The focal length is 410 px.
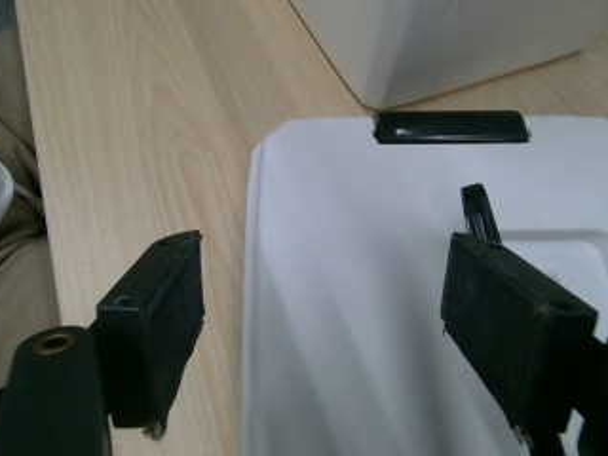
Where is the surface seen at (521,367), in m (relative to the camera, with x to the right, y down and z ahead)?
(0.038, 0.025, 0.074)

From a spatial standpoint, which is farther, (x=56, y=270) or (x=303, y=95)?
(x=303, y=95)

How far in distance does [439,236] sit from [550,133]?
0.077 m

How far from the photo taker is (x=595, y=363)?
69mm

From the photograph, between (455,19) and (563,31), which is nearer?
(455,19)

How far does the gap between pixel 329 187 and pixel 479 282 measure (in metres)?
0.089

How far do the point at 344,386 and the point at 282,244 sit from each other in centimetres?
5.5

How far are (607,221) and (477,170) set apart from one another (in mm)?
53

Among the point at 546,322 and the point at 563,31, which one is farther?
the point at 563,31

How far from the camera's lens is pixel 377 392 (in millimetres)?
136

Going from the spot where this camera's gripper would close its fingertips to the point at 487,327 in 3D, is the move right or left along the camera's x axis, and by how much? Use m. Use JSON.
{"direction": "right", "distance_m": 0.034}

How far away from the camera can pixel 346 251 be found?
156 millimetres

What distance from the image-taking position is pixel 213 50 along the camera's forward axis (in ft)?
0.795

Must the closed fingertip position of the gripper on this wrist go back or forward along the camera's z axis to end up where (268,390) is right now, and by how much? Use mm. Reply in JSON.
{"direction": "forward", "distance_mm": 22}

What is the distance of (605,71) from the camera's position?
252 mm

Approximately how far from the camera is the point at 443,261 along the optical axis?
0.158 m

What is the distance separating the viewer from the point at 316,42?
25.0cm

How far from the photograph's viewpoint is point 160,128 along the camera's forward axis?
21.3cm

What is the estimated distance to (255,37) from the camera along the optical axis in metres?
0.249

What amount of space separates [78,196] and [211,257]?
0.240ft

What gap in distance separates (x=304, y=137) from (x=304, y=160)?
1.3 centimetres

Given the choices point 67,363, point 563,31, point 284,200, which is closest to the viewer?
point 67,363

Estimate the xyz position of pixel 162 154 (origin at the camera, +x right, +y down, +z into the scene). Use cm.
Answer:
(-7.2, -3.7, 20.6)

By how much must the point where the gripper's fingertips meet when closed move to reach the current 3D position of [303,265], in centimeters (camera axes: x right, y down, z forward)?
(-0.3, 0.7, 4.0)

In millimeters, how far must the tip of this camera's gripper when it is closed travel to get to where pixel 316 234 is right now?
46

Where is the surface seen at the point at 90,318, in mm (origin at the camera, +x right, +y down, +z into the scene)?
(-89, 37, 166)

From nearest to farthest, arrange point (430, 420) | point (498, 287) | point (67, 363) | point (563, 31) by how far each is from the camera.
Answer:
point (67, 363), point (498, 287), point (430, 420), point (563, 31)
